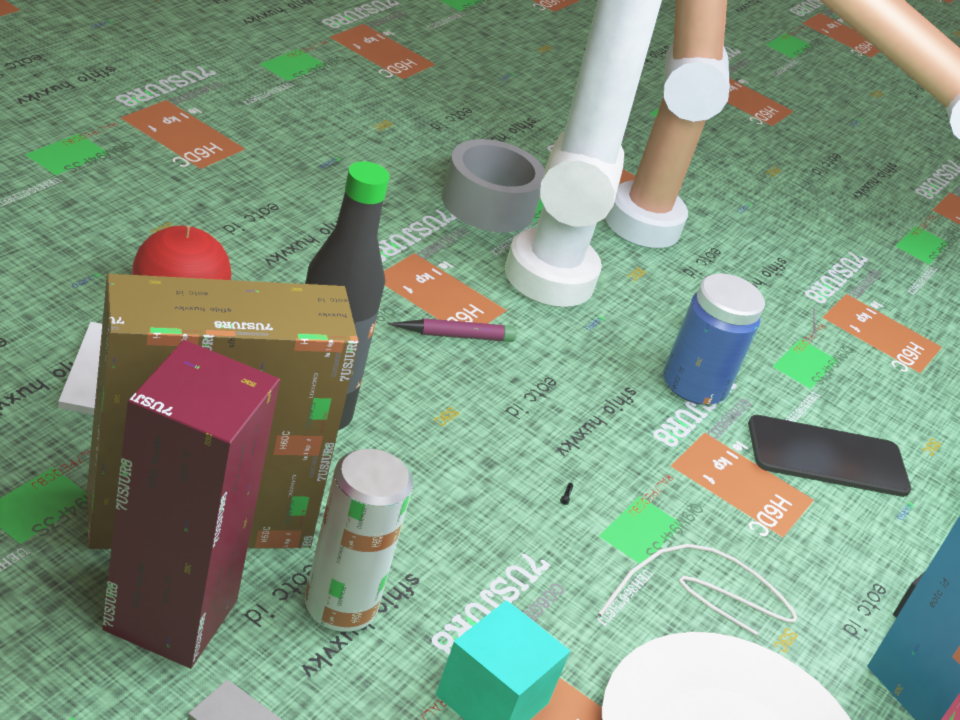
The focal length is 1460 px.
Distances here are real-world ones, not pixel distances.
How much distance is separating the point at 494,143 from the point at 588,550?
0.526m

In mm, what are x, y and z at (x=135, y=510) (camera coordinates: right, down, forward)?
(-213, 93, 902)

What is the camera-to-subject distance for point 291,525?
3.473ft

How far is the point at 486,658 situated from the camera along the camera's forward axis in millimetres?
962

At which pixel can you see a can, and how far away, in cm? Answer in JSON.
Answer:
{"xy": [357, 539], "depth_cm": 96.4}

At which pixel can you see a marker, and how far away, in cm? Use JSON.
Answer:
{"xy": [459, 329], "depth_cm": 131.0}

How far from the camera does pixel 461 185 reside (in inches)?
57.23

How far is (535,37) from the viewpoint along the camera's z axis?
183.9 cm

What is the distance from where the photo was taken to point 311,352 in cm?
95.6

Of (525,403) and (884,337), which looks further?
(884,337)

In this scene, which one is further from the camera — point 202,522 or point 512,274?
point 512,274

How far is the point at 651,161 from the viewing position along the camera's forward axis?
1474mm

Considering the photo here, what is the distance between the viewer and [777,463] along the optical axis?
127.3 centimetres

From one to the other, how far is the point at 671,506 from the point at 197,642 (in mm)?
432

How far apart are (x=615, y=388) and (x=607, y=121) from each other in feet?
0.781

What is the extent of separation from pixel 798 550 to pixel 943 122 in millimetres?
932

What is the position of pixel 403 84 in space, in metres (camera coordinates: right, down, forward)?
(-0.087, -0.314, 1.664)

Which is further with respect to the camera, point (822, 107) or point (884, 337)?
point (822, 107)

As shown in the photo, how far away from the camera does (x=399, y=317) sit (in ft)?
4.340
